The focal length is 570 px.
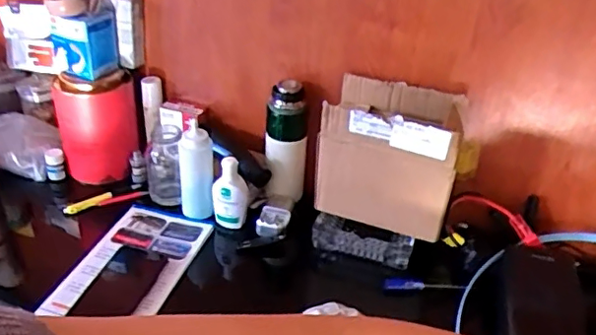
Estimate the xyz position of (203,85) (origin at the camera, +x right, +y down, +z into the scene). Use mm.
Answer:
(-187, -163, 1128)

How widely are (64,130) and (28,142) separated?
0.099 meters

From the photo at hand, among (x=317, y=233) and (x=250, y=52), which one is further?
(x=250, y=52)

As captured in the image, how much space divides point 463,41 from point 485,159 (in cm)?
18.9

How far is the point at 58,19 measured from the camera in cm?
96.7

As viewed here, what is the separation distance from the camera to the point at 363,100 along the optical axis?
87.3 centimetres

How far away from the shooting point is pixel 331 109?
78.2cm

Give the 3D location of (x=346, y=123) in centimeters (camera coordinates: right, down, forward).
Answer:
(6.6, -6.0, 77.9)

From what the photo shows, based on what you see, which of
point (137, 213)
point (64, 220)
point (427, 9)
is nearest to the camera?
point (427, 9)

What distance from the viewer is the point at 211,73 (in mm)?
1098

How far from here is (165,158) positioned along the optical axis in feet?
3.226

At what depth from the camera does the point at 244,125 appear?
1.022m

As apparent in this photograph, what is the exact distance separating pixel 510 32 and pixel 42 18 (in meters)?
0.836

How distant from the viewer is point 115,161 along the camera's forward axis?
39.74 inches

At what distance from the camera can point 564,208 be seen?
0.859 meters

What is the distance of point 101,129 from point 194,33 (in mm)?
241

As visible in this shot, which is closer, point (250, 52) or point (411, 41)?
point (411, 41)

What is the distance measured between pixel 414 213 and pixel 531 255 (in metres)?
0.164

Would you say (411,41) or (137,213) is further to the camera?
(137,213)

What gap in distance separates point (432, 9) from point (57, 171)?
0.711m

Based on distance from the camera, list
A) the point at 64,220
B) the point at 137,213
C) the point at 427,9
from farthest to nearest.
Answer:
the point at 64,220, the point at 137,213, the point at 427,9

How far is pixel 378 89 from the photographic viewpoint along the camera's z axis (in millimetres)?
855

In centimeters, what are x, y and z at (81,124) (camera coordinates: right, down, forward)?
(-38.2, -7.5, 100.2)
